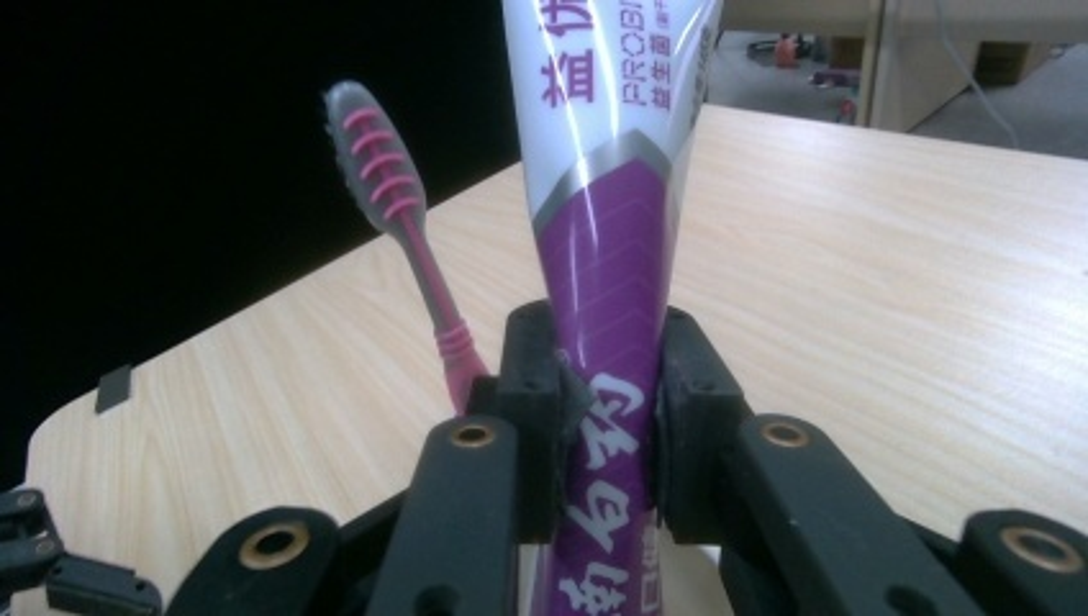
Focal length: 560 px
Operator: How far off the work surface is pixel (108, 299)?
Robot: approximately 3.6 centimetres
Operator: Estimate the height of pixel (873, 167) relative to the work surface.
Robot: approximately 0.0 centimetres
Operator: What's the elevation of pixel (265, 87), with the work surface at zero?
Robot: approximately 13.0 centimetres
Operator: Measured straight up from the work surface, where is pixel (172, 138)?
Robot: approximately 12.1 centimetres
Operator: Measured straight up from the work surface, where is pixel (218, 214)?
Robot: approximately 5.8 centimetres
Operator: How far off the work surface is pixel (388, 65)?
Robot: approximately 11.1 centimetres
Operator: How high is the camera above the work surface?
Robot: approximately 21.0 centimetres
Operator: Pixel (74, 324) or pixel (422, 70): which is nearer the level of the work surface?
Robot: pixel (74, 324)
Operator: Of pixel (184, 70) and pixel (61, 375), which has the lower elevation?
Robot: pixel (61, 375)
